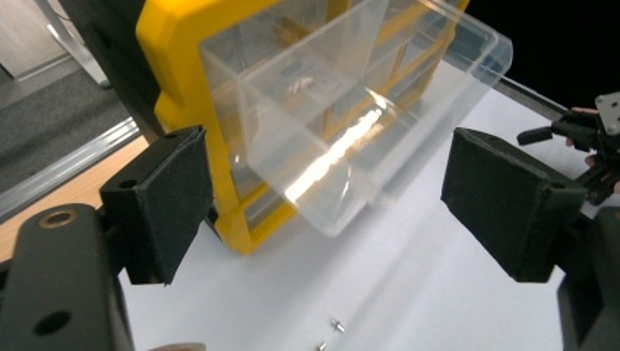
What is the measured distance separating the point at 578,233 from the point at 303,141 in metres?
0.088

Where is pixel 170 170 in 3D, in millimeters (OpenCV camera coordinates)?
(-35, -1, 80)

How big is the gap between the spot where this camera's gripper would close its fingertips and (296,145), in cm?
2.9

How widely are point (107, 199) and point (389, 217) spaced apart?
39.5cm

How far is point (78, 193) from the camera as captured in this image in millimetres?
437

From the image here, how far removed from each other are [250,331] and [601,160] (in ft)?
1.510

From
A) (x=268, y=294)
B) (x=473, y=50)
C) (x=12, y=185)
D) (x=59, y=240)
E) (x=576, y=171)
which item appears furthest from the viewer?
(x=12, y=185)

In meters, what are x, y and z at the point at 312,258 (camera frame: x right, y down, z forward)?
(0.003, 0.102, 0.395)

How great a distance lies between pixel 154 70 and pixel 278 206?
0.875 ft

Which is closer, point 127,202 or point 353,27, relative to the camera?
point 127,202

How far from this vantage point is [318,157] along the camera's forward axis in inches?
5.05

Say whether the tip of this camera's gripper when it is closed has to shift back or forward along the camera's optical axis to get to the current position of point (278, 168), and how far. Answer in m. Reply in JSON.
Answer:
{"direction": "forward", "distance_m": 0.057}

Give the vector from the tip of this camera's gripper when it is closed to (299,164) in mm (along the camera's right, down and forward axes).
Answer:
(-10, 0, 37)

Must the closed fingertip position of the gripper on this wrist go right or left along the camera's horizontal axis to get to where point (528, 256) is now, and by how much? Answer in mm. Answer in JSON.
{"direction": "right", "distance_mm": 48}

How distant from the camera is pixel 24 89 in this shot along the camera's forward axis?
4.489 ft

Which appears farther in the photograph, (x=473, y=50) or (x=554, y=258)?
(x=473, y=50)

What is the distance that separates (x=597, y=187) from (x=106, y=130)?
4.923ft

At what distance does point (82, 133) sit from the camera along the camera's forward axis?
4.179 ft

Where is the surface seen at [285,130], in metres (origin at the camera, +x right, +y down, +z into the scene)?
(-0.010, -0.018, 0.129)

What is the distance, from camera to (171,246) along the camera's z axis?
0.081m

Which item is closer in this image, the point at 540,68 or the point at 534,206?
the point at 534,206

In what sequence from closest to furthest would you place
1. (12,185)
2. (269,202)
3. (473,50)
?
(473,50)
(269,202)
(12,185)

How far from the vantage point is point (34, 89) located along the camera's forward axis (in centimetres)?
137.2

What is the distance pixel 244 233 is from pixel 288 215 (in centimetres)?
9.1

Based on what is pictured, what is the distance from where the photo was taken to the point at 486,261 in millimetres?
409

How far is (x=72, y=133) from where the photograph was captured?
1.270 meters

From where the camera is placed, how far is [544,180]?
7.0cm
